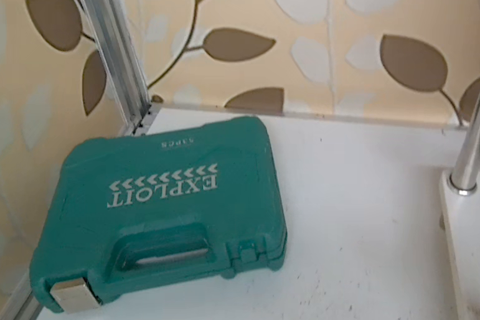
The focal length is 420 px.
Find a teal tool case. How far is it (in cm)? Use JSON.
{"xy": [159, 210], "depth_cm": 43.4}
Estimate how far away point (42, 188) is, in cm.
50.7
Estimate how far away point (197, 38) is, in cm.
60.8
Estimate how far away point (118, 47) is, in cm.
60.5
